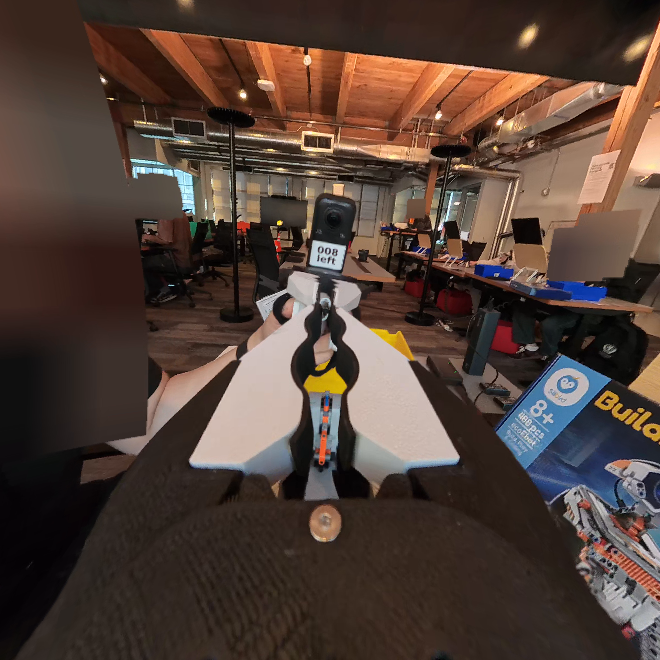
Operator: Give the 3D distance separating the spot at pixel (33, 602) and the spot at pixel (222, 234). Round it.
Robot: 499 cm
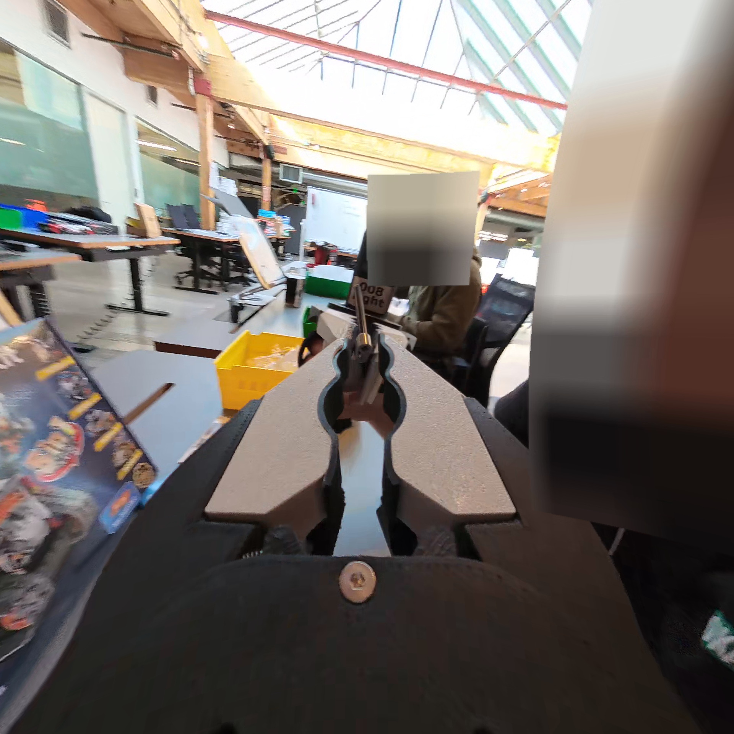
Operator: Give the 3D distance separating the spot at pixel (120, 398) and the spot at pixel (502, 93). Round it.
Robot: 674 cm
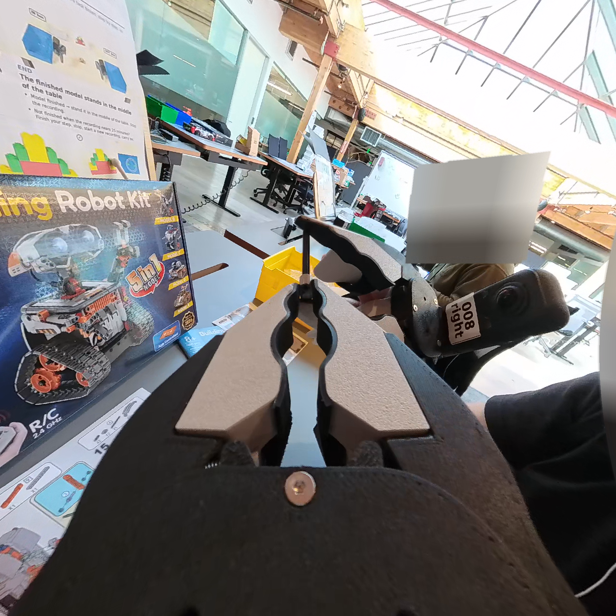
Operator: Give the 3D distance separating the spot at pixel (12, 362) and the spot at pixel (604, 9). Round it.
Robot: 770 cm
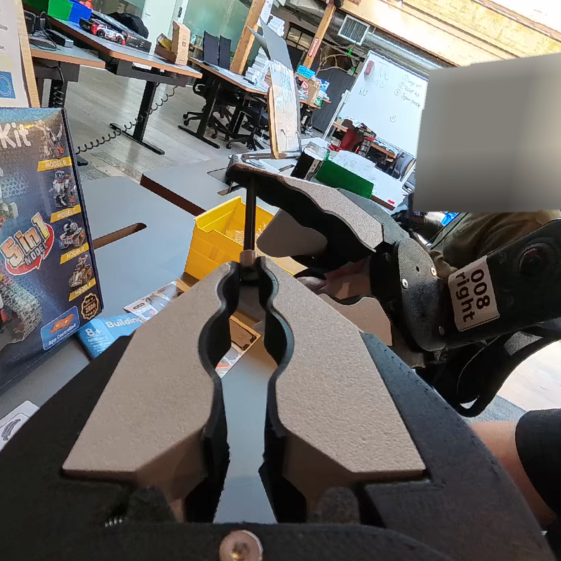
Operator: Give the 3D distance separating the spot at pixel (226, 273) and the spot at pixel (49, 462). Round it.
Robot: 7 cm
